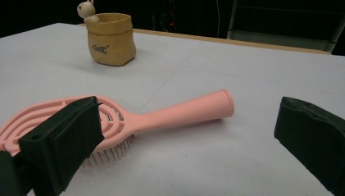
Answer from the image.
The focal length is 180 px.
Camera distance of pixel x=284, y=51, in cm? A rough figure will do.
about 36 centimeters

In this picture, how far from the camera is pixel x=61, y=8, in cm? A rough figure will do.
about 110 centimeters

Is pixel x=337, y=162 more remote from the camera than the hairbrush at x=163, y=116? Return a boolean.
false

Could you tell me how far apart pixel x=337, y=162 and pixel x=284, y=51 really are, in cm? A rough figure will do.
about 37 centimeters

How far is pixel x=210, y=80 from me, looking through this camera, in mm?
about 276 millimeters

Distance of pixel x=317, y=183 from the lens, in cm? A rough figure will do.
about 14 centimeters

